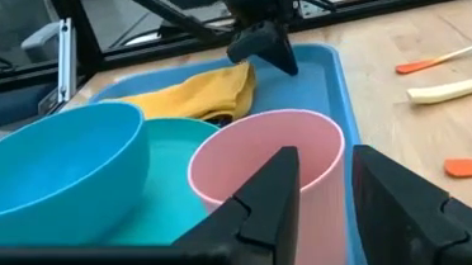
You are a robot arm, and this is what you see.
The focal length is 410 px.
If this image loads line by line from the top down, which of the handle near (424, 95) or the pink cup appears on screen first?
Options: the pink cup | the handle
the handle
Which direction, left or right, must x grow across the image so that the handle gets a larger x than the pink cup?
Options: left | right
right
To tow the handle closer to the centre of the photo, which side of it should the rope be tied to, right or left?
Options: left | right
left
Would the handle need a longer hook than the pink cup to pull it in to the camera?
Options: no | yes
yes
